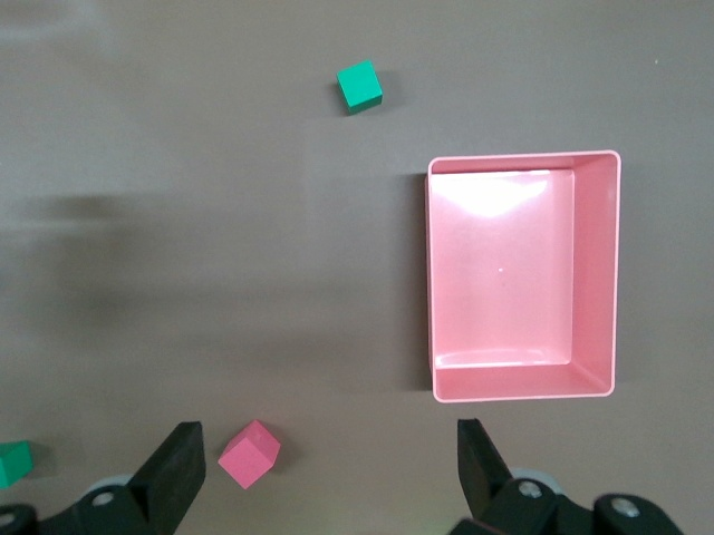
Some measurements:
**Question:** Which is smaller in real life, the green cube near (360, 85) or the red cube near (248, 454)?
**Answer:** green cube

**Question:** With respect to the green cube near (360, 85), what is the relative position of the red cube near (248, 454) along the camera's left/right, up/down and forward/back axes? Give it in inches.
**Answer:** left: 6.5; down: 20.4; forward: 2.0

**Question:** In the picture, would the pink tray near (596, 269) be moved right or left to get to the green cube near (360, 85)?
**Answer:** left

**Question:** To get the red cube near (248, 454) to the pink tray near (596, 269), which way does it have to go in the frame: down or up?
**Answer:** up

